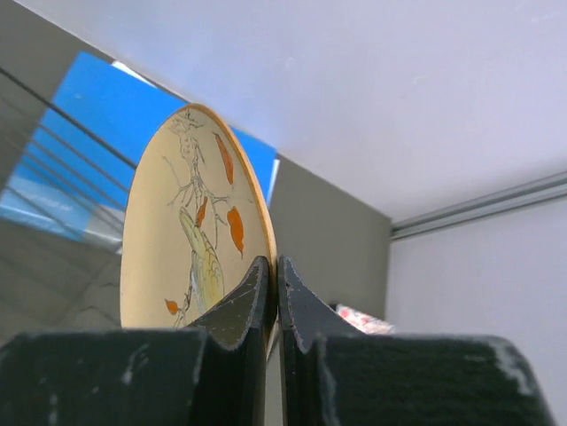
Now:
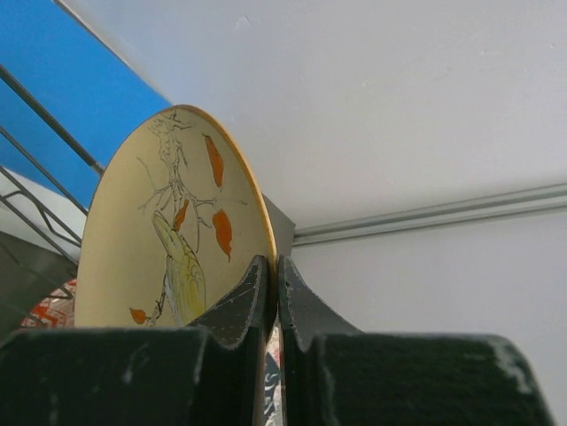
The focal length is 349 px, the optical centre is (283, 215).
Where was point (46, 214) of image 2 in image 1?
hidden
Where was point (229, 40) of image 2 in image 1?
[283, 78]
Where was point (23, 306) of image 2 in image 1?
hidden
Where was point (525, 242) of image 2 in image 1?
out of view
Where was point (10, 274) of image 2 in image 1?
hidden
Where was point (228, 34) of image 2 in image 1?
[280, 74]
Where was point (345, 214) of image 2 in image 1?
[437, 202]
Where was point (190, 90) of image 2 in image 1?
[264, 124]
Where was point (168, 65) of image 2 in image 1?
[243, 108]
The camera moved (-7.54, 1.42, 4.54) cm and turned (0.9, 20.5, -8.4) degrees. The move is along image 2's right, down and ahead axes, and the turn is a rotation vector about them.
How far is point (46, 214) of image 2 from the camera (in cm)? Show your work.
Match in image 1: hidden, so can't triangulate
Depth ≈ 32.5 cm
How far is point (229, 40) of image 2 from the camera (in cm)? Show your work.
Match in image 1: (283, 78)
Lens distortion: small
With the camera's turn undone = (283, 78) rotated by (-0.9, -20.5, 8.4) degrees = (175, 69)
Disparity in x = 175 - 229 = -54 px
Pixels from centre = 175 - 283 = -108 px
Depth = (focal length · move right - pixels from centre · move ahead) / disparity = (349 · (-7.54) - (-108) · 4.54) / (-54) = (-2631.46 - (-490.32)) / (-54) = -2141.14 / (-54) = 39.7 cm
